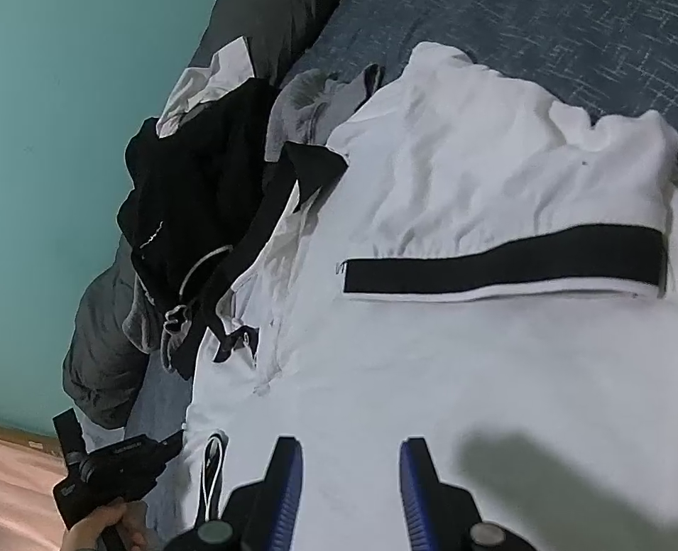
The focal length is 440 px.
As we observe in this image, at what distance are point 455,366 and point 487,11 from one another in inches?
8.80

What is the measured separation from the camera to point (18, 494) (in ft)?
4.76

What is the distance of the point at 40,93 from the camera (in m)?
0.90

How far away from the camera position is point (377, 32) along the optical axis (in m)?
0.42

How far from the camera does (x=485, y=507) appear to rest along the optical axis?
0.12 m

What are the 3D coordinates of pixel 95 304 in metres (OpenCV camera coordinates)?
(-0.674, 0.060, 1.081)

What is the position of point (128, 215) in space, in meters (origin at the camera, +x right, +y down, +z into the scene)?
(-0.474, -0.149, 0.911)

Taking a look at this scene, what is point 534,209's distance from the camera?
0.439 feet

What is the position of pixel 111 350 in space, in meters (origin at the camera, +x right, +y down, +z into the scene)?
(-0.587, 0.174, 1.008)

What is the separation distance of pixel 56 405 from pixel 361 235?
6.426 feet

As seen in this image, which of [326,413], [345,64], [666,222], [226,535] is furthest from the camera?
[345,64]

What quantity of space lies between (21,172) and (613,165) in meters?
1.38

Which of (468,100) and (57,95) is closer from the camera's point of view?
(468,100)

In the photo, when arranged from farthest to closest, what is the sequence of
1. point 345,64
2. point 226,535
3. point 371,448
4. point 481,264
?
1. point 345,64
2. point 371,448
3. point 481,264
4. point 226,535

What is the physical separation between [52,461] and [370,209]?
2.21 meters

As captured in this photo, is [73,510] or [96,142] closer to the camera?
[73,510]

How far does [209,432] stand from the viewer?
0.39m

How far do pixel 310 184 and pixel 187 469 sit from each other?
318 mm

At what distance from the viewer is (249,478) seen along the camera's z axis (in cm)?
27.3

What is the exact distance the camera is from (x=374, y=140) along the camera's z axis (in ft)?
0.97

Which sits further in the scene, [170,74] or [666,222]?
[170,74]

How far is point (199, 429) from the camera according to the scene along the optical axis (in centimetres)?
41.7

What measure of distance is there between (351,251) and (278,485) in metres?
0.18
